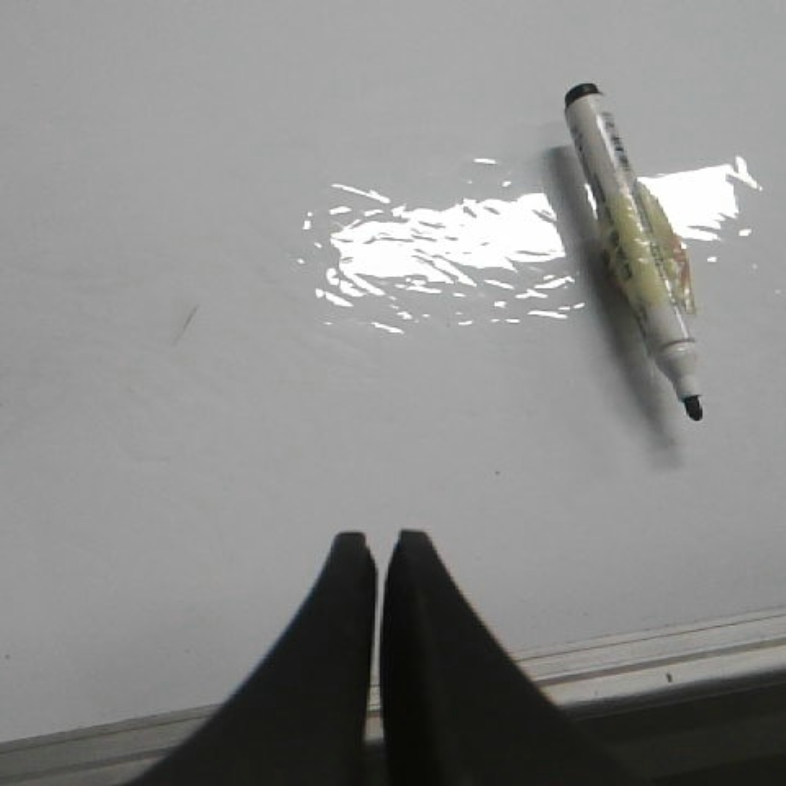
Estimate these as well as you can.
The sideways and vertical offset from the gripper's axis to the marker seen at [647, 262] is nine centimetres to the right and one centimetre up.
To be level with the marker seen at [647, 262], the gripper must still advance seventeen centimetres.
